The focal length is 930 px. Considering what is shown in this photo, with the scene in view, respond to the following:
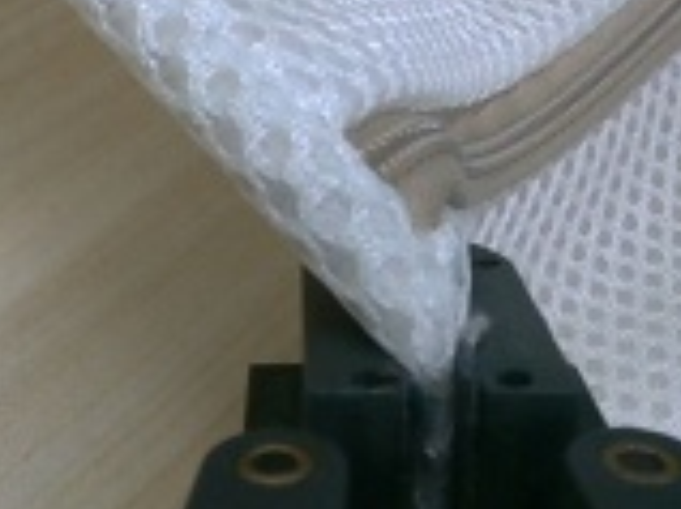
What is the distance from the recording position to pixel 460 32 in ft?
0.397

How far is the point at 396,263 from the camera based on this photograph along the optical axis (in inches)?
3.24

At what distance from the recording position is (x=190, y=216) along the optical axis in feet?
0.433

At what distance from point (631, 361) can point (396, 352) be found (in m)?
0.039

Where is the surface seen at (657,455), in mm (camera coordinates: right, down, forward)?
(24, 15, 70)

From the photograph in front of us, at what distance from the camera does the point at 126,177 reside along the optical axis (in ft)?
0.427

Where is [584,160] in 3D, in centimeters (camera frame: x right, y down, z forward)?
(3.3, -1.3, 12.7)

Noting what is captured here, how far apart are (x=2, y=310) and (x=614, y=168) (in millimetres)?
83

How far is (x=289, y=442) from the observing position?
73 millimetres

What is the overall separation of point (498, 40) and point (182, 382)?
6.2 centimetres

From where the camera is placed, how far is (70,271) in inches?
4.82

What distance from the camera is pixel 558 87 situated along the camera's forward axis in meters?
0.128

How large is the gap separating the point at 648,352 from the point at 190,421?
58 mm

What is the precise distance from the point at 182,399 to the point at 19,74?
0.167 feet

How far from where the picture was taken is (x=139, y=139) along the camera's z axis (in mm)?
133

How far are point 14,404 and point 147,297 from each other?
0.87 inches

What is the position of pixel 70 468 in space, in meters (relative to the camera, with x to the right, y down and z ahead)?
(-0.033, 0.026, 0.113)

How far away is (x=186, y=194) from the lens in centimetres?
13.3
